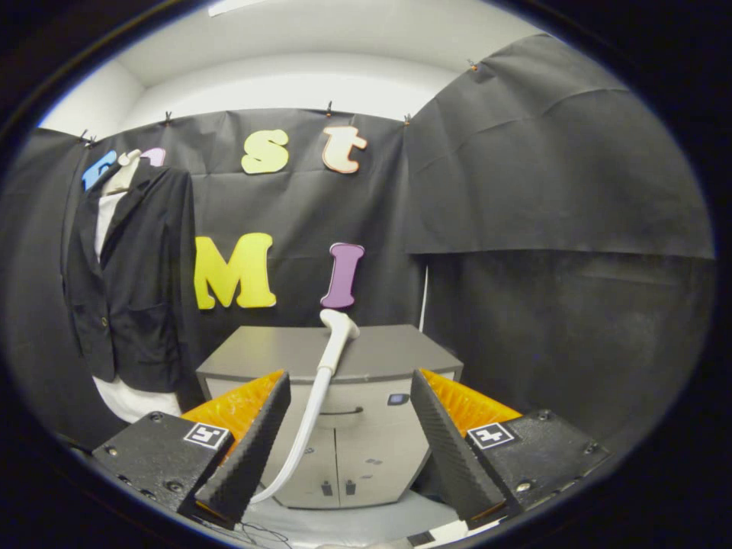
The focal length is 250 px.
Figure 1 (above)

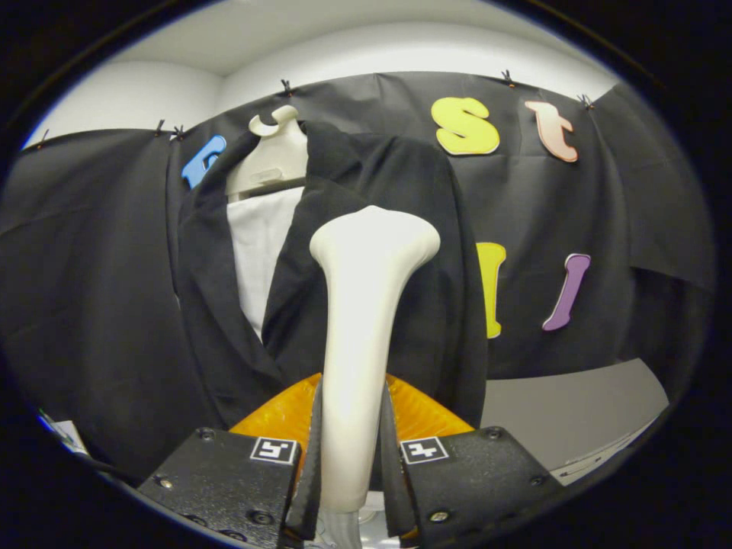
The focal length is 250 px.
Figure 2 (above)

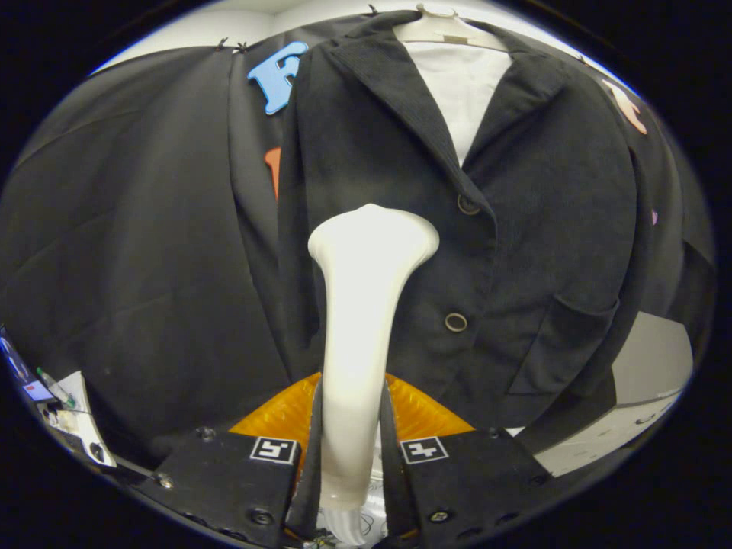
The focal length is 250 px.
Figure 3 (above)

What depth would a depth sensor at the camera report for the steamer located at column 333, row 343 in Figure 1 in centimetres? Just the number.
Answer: 46.9
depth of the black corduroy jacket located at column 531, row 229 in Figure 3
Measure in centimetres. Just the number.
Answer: 16.1
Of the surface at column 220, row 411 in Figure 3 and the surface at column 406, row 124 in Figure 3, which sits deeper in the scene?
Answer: surface at column 220, row 411 in Figure 3
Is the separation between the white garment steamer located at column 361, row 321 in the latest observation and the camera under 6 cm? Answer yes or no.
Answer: no
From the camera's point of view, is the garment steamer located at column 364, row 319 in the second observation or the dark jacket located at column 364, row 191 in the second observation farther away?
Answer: dark jacket
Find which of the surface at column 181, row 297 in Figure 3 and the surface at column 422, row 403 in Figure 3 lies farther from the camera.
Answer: surface at column 181, row 297 in Figure 3
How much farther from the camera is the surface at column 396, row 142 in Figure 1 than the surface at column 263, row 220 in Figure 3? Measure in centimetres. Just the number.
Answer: 26.2
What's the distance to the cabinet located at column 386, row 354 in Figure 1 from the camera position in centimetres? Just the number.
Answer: 49.7
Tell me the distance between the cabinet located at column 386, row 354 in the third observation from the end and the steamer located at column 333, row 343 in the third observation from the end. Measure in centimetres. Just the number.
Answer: 12.0
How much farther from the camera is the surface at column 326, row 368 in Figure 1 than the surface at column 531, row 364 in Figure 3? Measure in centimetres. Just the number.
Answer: 19.1
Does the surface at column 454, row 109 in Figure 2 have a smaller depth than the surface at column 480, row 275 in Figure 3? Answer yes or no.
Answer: no
